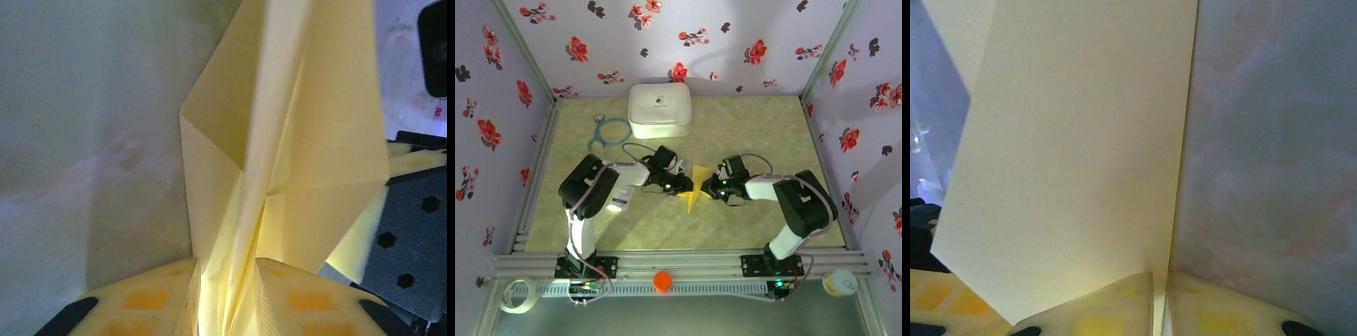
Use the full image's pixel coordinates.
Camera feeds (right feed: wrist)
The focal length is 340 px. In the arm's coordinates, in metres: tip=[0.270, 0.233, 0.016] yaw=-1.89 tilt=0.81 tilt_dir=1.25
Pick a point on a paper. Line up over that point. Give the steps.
Paper: at (1074, 138)
Going straight down, the gripper lands at: (1171, 280)
Gap right in the picture ≈ -0.019 m
Gap up in the picture ≈ 0.041 m
Picture right, in the arm's axes = (cos(yaw), sin(yaw)) = (cos(-1.89), sin(-1.89)) = (-0.314, -0.949)
Picture up, in the arm's axes = (-sin(yaw), cos(yaw)) = (0.949, -0.314)
Move = gap right × picture right + gap up × picture up = -0.019 × (-0.314, -0.949) + 0.041 × (0.949, -0.314) = (0.045, 0.005) m
Target = tip + move = (0.270, 0.233) + (0.045, 0.005) = (0.315, 0.238) m
Distance to move = √(0.045² + 0.005²) = 0.045 m
Lined up before the move (within 0.02 m)? 0.045 ≥ 0.02, so no
